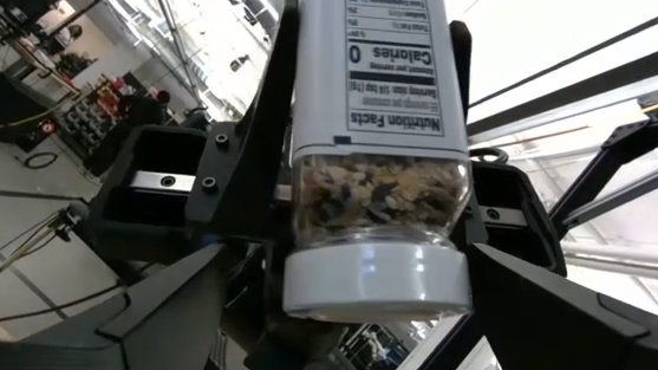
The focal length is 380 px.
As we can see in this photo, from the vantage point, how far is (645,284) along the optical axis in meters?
2.481

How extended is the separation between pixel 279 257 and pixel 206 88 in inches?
184.47

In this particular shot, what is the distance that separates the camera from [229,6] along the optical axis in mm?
4215

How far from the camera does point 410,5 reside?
0.105 m

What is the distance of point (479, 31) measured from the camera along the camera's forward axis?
7.570 ft

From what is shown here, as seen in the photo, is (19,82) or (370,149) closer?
(370,149)

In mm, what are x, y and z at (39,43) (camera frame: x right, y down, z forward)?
(-3154, -1545, 4038)

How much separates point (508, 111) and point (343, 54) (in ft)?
6.083

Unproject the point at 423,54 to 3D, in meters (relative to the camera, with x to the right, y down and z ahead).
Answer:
(0.024, -0.034, 0.100)

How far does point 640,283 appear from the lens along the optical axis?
2.513 metres

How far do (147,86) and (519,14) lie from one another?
4.035 meters

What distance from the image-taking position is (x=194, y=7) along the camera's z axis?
14.553ft

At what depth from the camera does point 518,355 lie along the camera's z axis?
0.279 ft

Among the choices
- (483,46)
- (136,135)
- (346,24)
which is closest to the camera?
(346,24)

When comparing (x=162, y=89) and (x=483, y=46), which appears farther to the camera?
(x=162, y=89)

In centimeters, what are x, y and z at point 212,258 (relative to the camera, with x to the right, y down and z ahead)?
(-2.9, 1.8, 9.2)

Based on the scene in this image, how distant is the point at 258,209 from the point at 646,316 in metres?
0.101

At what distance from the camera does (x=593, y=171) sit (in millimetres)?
710

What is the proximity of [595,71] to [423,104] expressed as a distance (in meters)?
1.462

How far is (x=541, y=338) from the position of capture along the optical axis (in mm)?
78

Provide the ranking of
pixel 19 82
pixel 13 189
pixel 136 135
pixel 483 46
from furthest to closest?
pixel 19 82, pixel 13 189, pixel 483 46, pixel 136 135

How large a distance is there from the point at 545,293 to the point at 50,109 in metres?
5.263

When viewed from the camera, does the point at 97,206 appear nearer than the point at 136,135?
Yes
